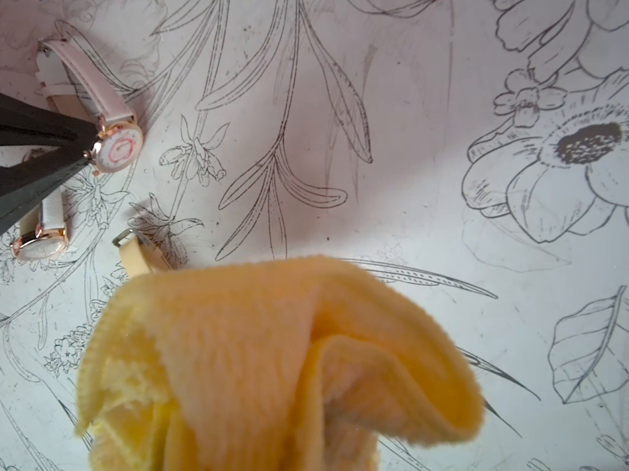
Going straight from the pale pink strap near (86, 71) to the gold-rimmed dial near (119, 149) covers 4.3 centimeters.
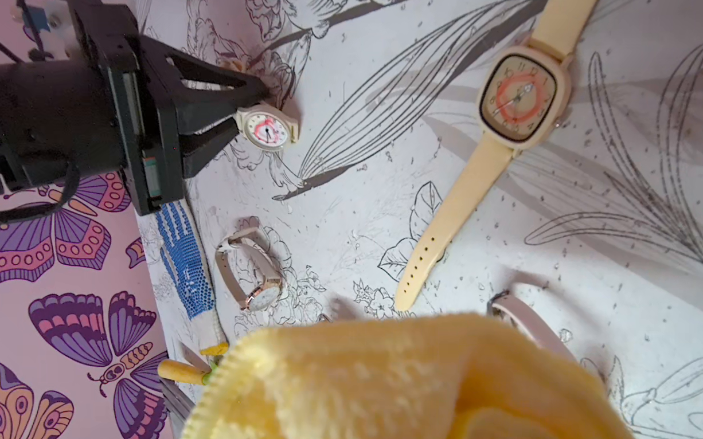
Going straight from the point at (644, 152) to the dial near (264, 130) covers 21.7 centimeters.
